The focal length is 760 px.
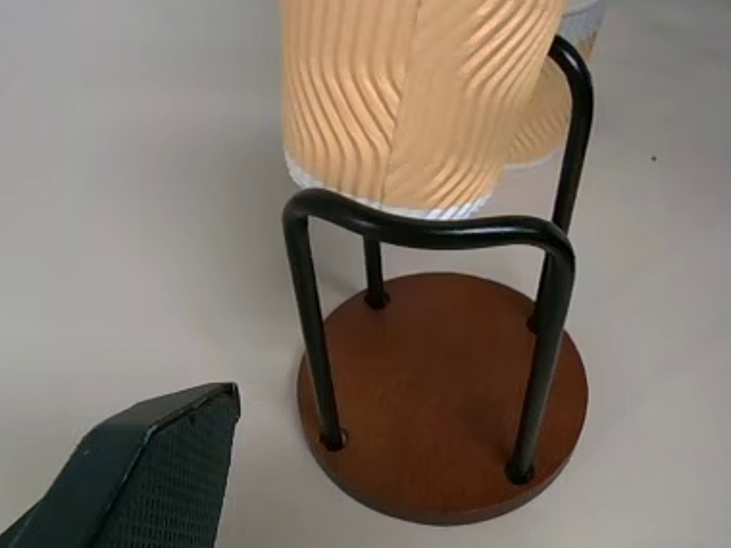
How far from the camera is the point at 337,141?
0.17 metres

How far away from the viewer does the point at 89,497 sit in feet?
0.22

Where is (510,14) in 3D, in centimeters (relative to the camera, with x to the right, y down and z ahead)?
(2.8, -5.0, 15.1)

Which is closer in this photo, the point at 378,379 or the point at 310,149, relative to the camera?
the point at 310,149

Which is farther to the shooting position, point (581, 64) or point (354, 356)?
point (354, 356)

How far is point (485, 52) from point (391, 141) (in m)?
0.03

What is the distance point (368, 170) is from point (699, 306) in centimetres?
19.1

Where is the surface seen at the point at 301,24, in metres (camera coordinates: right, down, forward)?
(-0.013, -0.050, 0.160)

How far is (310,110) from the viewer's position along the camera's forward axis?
0.565ft

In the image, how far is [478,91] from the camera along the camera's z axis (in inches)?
6.32

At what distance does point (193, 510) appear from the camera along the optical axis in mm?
85

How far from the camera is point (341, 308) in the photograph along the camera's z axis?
11.70 inches

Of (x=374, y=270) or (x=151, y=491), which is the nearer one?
(x=151, y=491)

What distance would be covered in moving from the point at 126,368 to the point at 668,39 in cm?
33.8

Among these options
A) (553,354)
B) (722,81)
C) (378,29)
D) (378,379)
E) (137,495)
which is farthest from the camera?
(722,81)

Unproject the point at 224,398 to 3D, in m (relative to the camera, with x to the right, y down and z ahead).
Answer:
(-0.018, 0.017, 0.100)

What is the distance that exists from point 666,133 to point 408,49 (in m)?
0.27

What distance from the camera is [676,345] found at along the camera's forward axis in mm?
289

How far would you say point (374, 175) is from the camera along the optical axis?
0.17 m

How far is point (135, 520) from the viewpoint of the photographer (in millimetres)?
70

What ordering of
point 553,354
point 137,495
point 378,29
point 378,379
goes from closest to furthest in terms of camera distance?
point 137,495
point 378,29
point 553,354
point 378,379

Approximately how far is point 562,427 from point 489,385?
3.0 cm

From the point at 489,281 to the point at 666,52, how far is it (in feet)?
0.67
